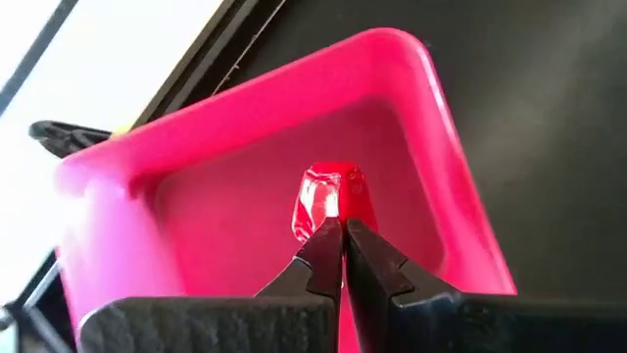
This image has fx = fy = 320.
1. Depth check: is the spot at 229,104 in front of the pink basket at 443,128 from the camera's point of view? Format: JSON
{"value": false}
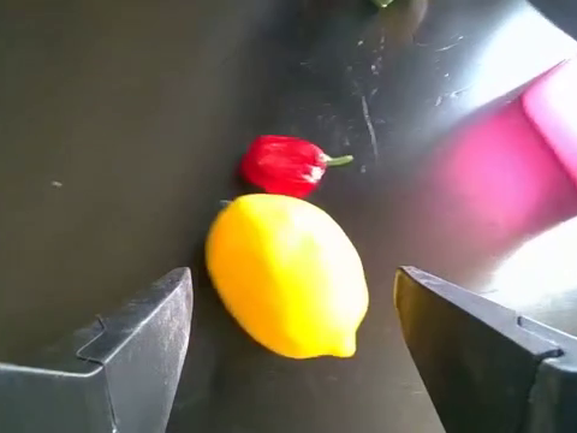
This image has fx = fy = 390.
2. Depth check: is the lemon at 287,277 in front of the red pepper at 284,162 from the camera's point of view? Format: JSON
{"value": true}
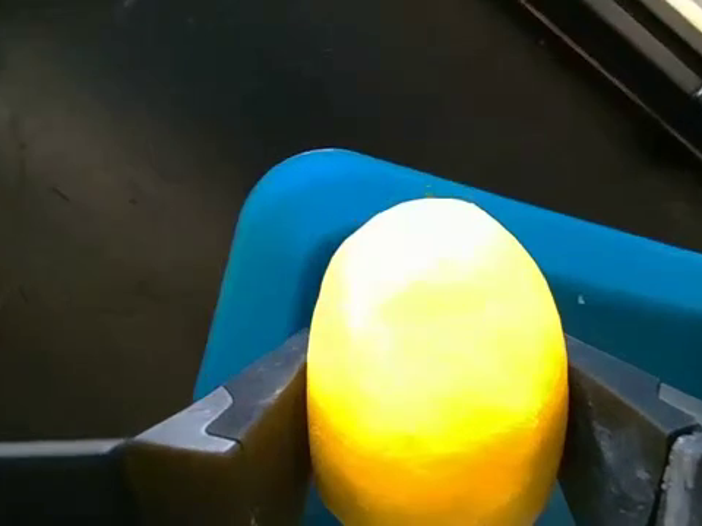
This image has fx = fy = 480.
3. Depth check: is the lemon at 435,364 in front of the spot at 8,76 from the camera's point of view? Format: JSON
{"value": true}
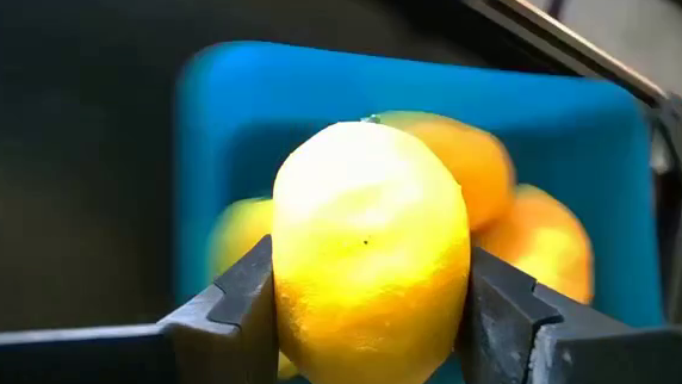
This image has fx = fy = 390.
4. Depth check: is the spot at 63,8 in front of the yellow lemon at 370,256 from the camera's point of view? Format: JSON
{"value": false}
